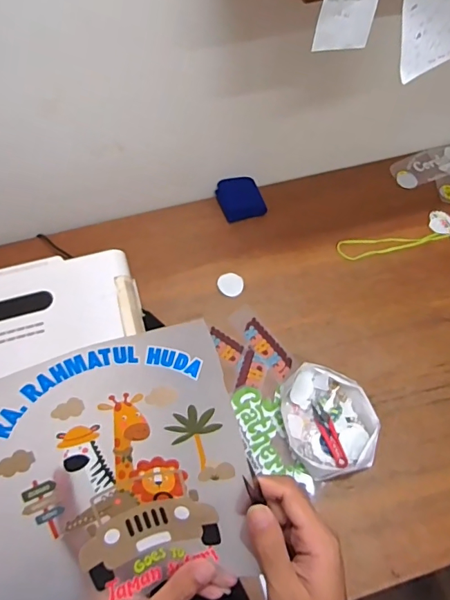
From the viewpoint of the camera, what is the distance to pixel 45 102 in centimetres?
90.0

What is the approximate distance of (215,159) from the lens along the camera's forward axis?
1.121m

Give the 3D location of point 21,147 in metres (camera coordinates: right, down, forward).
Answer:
(-0.446, -0.333, 0.938)

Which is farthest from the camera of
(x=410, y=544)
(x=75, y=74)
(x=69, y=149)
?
(x=69, y=149)

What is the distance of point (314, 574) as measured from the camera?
30.9cm

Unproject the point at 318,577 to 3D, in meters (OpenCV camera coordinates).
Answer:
(0.060, 0.181, 0.308)

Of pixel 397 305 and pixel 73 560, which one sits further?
pixel 397 305

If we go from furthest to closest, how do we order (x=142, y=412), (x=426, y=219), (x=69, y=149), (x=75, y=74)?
(x=426, y=219) > (x=69, y=149) > (x=75, y=74) > (x=142, y=412)

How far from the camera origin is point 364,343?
3.183 feet

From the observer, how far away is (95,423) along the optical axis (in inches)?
11.90

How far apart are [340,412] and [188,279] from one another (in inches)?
17.16

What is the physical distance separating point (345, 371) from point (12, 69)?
0.894 metres

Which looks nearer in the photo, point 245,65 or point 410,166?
point 245,65

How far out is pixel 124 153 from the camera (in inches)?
41.38

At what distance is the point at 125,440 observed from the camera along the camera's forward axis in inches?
12.24

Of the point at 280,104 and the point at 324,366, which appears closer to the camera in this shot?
the point at 324,366

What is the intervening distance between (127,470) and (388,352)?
30.07 inches

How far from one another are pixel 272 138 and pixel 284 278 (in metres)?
0.369

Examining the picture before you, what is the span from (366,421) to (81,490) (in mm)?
655

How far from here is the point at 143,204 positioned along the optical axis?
45.55 inches

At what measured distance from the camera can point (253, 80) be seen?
0.998 meters

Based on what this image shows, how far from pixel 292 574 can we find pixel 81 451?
16.1cm

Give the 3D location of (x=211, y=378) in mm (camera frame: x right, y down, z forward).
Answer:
(-10, 52, 303)
